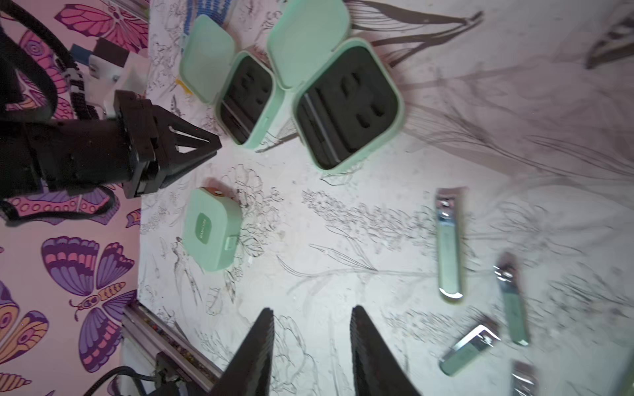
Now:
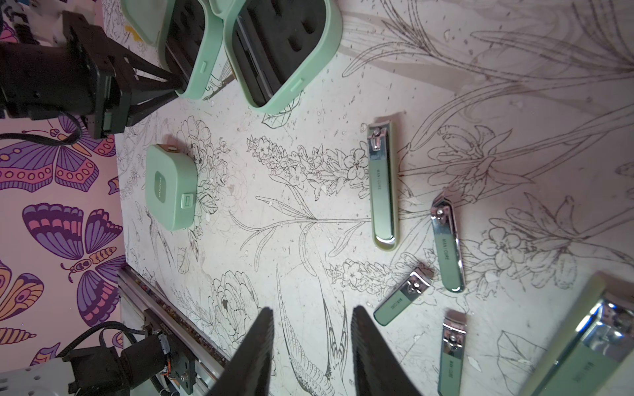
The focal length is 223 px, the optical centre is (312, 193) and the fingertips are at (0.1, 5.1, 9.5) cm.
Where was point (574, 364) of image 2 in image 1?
out of view
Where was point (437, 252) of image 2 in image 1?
[504, 309]
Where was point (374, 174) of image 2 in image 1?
[442, 237]
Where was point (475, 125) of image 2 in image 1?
[531, 205]
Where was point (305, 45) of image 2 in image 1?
[374, 124]
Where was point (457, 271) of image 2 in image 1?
[523, 326]
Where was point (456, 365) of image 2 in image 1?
out of view
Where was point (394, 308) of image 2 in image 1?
[461, 359]
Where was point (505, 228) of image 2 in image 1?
[564, 290]
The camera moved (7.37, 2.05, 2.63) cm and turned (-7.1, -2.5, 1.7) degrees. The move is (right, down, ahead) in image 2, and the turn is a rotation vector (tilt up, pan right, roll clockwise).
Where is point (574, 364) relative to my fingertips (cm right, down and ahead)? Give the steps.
In image 1: out of view, so can't triangulate
Estimated depth ~ 10.7 cm
Right of the camera ~ 12.6 cm
Down from the camera ~ 7.7 cm
From the fingertips = (right, down, depth) - fingertips = (12.6, 7.7, 10.7) - (0.1, 5.1, 9.5) = (12.5, 2.6, 1.2) cm
If I closed now, would that point be between the fingertips? no
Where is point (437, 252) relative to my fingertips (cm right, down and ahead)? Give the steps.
In image 1: (504, 309)
Lens distortion: small
Corrected for the turn = (504, 309) rotated by (7.1, 2.5, -1.7) degrees = (513, 274)
Disparity in x = 513 - 437 = 76 px
Pixels from centre = 513 - 312 = 201 px
Depth = (focal length * move right - pixels from centre * move ahead) / disparity = (223 * 7.37 - 201 * 2.63) / 76 = (1643.51 - 528.63) / 76 = 1114.88 / 76 = 14.7 cm
Right of the camera ~ 8.3 cm
Down from the camera ~ 3.6 cm
From the fingertips = (right, down, depth) - fingertips = (8.3, 3.6, 14.7) - (0.1, 5.1, 9.5) = (8.2, -1.5, 5.2) cm
If I closed now, would that point be between the fingertips? no
